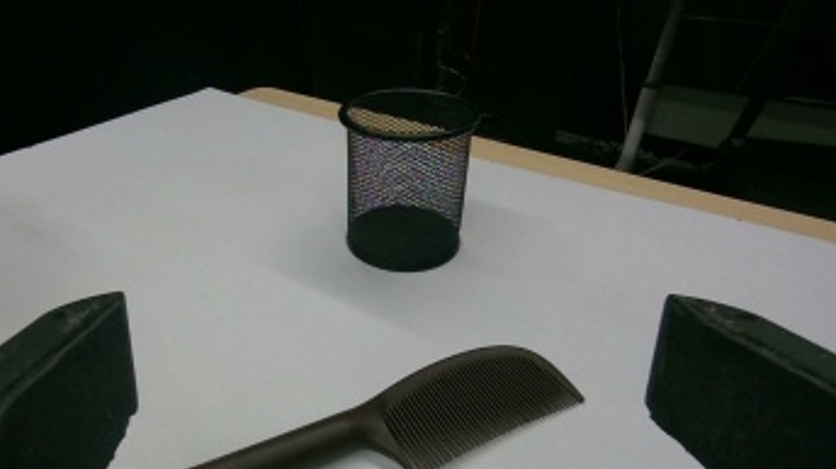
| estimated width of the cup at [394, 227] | 74 millimeters |
